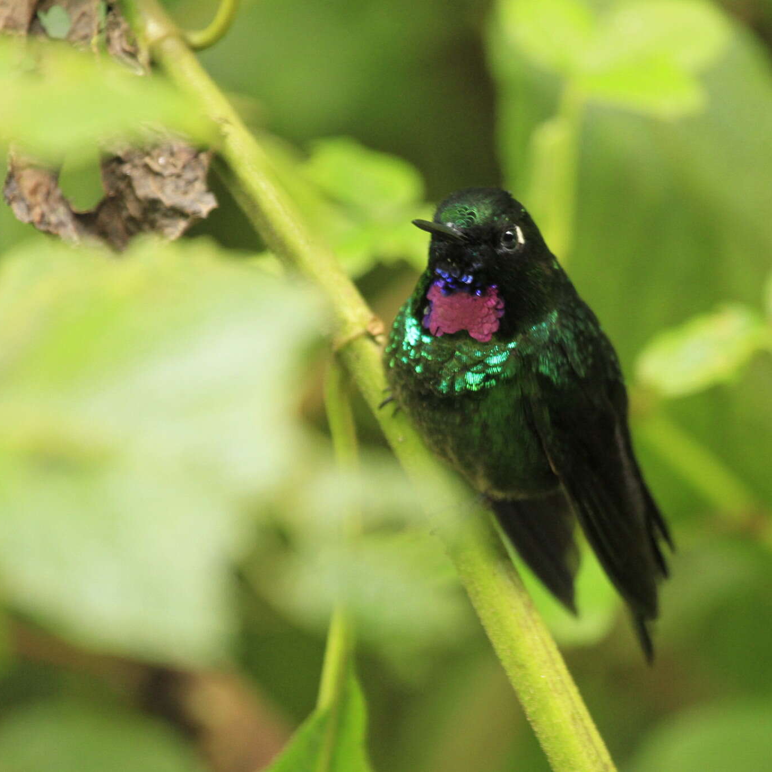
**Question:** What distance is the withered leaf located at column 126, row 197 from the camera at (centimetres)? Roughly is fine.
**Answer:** 28 centimeters

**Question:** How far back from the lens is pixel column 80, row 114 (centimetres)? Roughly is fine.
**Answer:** 18 centimeters

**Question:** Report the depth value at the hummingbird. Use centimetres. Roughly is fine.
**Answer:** 36 centimeters

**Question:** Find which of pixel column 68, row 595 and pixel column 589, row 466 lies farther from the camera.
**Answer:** pixel column 589, row 466

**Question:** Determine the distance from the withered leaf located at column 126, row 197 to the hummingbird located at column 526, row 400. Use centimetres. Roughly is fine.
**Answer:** 11 centimeters

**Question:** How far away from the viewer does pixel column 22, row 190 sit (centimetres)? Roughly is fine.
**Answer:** 28 centimeters

